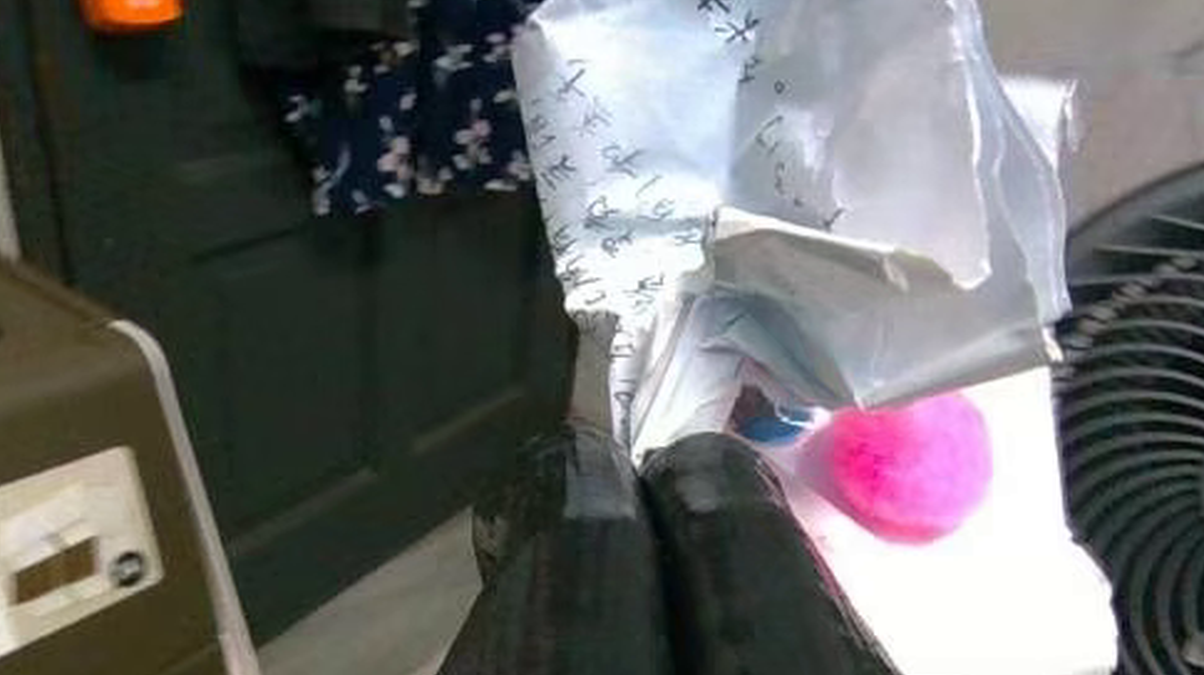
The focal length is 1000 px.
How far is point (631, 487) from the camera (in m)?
0.088
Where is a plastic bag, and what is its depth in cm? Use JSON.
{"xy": [795, 177], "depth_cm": 12.4}
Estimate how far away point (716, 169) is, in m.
0.133
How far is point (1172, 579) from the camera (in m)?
0.422
